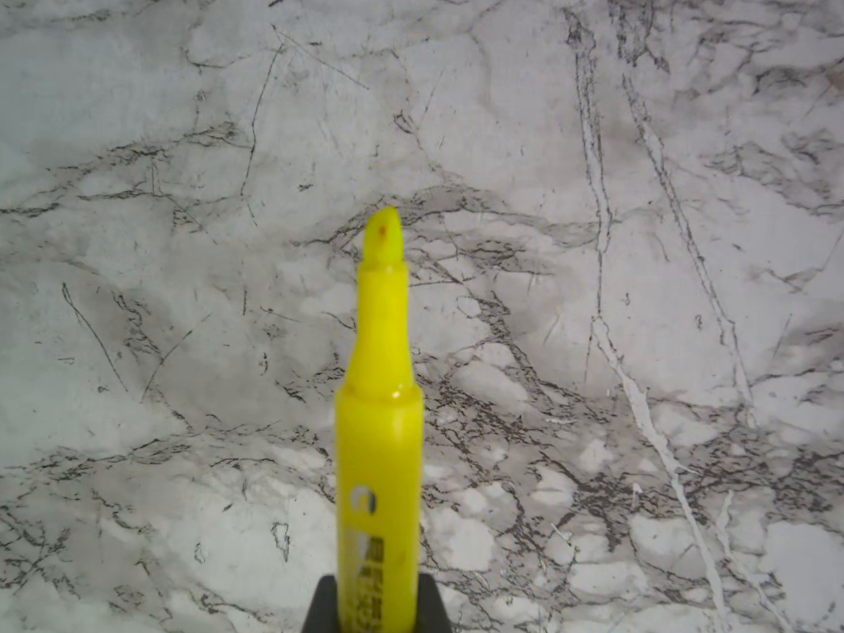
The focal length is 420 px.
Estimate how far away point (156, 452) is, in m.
0.193
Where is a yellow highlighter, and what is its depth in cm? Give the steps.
Pixel: (387, 604)
Endpoints: (337, 466), (421, 466)
Size in pixels = 421 - 337 = 84 px
Real size ~ 1.3 cm
Distance from the camera = focal length * real size / size in pixels = 420 * 1.3 / 84 = 6.5 cm
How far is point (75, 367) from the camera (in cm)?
19.9
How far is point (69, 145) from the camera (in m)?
0.212
